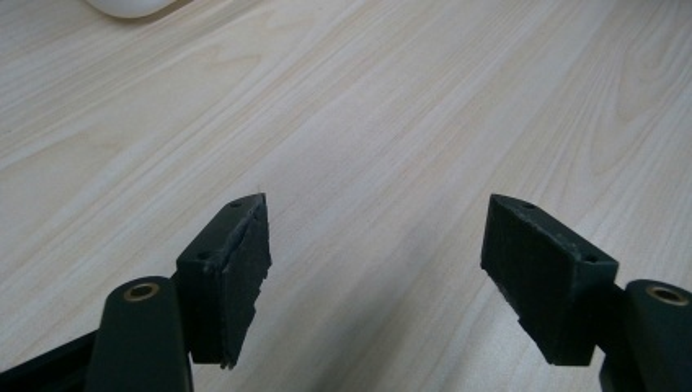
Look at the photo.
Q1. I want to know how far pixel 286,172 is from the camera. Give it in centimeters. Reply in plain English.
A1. Pixel 286,172 has a depth from the camera of 15.6 cm.

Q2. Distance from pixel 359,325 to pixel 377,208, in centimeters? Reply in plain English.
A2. distance from pixel 377,208 to pixel 359,325 is roughly 4.8 cm

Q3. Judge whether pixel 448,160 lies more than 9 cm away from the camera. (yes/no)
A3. Yes.

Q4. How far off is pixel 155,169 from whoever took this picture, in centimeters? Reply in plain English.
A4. Along the camera's viewing axis, pixel 155,169 is 15.2 cm out.

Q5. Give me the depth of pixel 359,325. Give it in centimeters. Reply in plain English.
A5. The depth of pixel 359,325 is 12.9 cm.

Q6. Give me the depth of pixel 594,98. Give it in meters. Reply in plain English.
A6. From the viewpoint of this photo, pixel 594,98 is 0.190 m away.

